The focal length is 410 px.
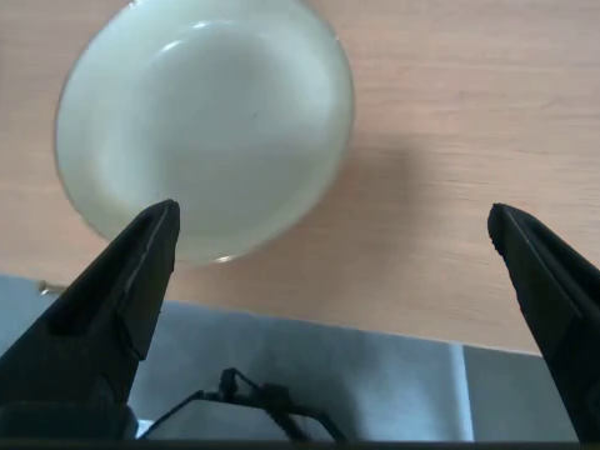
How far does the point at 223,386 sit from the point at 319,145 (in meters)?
0.72

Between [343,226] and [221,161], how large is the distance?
0.250ft

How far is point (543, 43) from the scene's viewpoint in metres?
0.22

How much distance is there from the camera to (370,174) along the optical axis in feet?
0.68

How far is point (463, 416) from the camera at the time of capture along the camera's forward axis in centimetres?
85.9

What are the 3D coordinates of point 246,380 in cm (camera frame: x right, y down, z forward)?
(-10.5, 31.0, 81.5)

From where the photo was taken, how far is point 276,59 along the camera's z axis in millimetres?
221

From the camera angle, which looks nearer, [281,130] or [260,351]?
[281,130]

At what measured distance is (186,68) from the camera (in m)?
0.23

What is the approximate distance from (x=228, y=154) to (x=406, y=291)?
0.12 meters

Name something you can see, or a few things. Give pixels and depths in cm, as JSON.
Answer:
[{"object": "small bowl", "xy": [203, 125], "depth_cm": 22.3}]

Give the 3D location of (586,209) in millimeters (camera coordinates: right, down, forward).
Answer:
(136, -7, 189)

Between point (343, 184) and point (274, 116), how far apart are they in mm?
52

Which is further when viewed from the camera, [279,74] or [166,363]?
[166,363]

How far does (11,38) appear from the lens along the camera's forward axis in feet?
0.85

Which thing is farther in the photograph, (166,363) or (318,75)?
(166,363)

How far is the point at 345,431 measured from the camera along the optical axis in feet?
2.94

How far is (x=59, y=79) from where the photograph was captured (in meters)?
0.25
